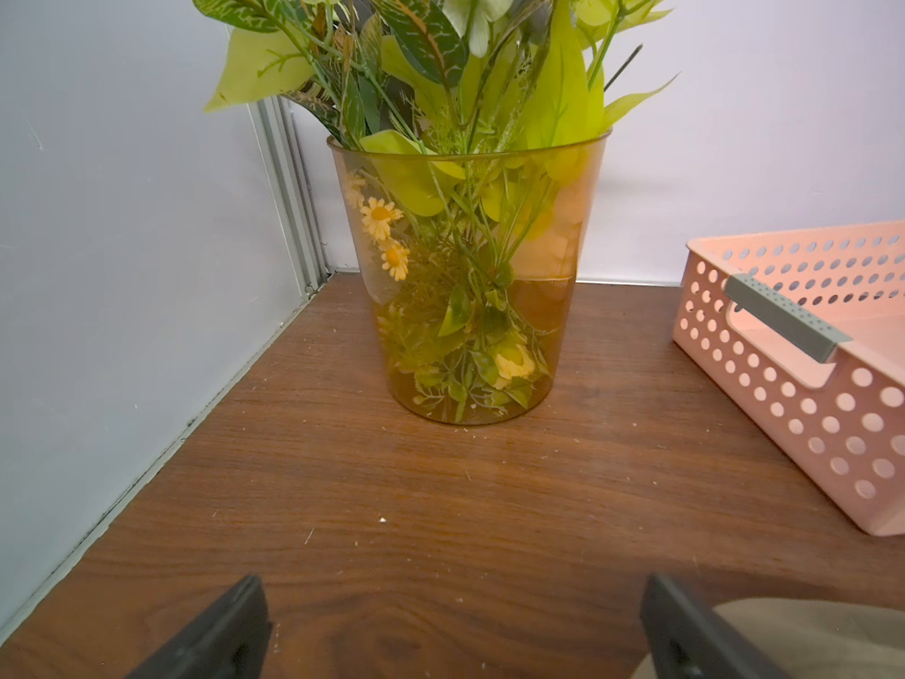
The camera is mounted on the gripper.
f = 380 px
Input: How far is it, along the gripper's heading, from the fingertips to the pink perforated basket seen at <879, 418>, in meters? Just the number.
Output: 0.094
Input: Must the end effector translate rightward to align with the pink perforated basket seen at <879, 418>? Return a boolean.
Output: true
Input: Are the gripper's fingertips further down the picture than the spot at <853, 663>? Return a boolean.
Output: false
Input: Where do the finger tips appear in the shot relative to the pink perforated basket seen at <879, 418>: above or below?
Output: below
